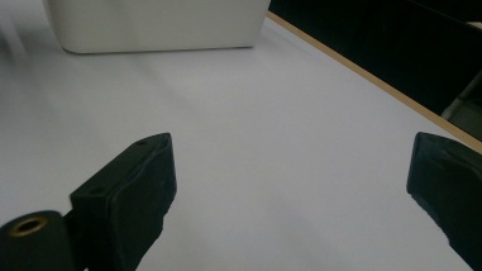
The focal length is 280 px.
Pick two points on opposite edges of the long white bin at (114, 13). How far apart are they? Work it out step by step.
Real size ≈ 26.1 cm
Opposite edges: (47, 14), (265, 14)
Size in the image = 265 − 47 = 218 px
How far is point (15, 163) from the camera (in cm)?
18.1
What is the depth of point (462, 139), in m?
0.44
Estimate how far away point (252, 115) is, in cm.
30.2
